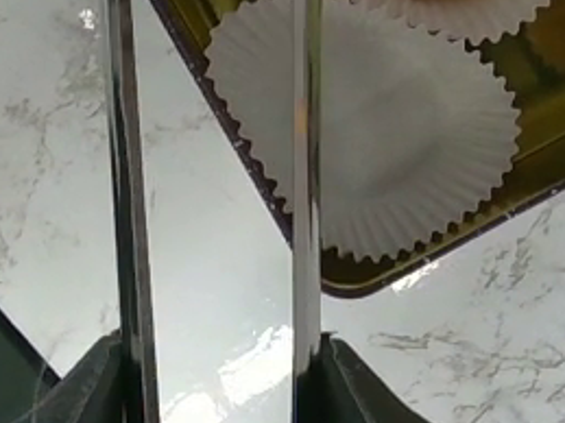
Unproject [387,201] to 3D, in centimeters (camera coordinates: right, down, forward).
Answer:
(2.9, -0.3, 24.0)

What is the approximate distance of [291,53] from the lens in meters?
0.23

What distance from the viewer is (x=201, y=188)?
0.27 meters

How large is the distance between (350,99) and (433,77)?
0.080 feet

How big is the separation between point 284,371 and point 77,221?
83 millimetres

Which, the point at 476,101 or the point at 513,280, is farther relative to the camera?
the point at 513,280

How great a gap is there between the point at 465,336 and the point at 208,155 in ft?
0.33

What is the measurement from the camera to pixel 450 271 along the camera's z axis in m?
0.27

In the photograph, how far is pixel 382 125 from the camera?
0.25 m

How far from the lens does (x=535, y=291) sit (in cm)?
26.9

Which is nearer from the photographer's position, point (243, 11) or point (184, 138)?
point (243, 11)

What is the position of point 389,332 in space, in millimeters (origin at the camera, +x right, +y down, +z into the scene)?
(34, 39, 273)

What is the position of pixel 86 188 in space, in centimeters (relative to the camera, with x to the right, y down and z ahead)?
(-6.2, -0.7, 26.6)

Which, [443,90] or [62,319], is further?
[62,319]

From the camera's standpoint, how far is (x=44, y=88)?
0.26 m

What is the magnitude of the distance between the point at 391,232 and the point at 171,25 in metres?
0.08

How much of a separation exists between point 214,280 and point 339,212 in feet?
0.18

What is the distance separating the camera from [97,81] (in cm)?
25.9

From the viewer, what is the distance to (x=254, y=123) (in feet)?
0.74

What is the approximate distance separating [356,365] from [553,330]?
0.530 feet

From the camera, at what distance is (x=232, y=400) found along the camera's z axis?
11.01 inches
